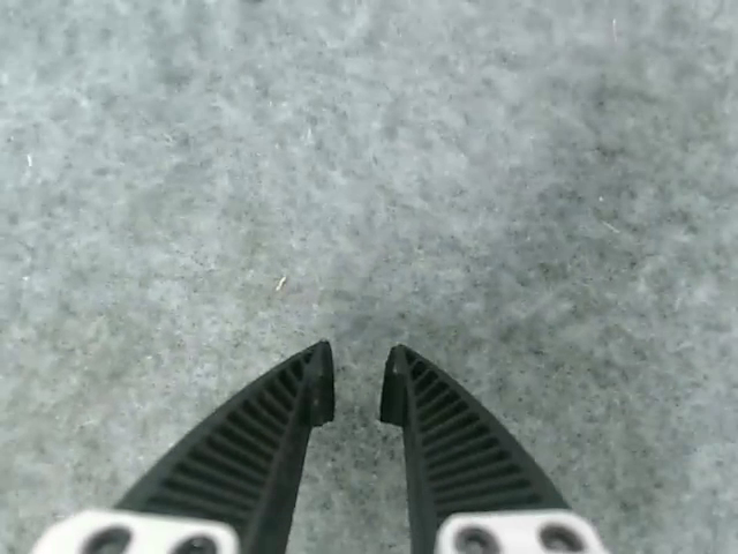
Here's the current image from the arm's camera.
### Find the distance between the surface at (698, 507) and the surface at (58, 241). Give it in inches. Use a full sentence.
A straight line from the surface at (698, 507) to the surface at (58, 241) would be 7.1 in long.

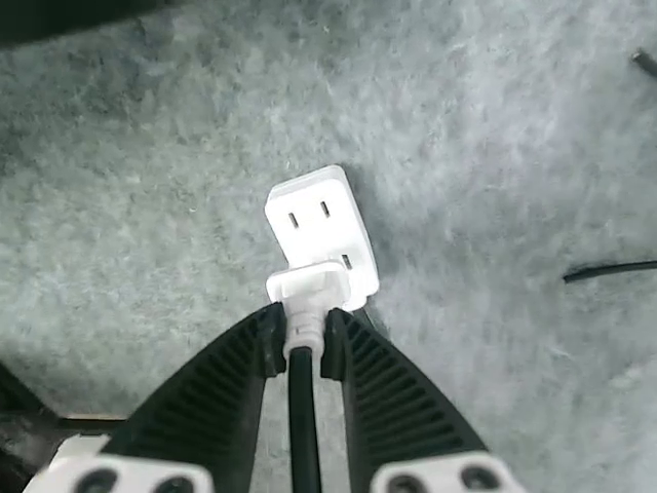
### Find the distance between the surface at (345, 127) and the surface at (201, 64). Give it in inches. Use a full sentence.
A straight line from the surface at (345, 127) to the surface at (201, 64) would be 2.1 in long.

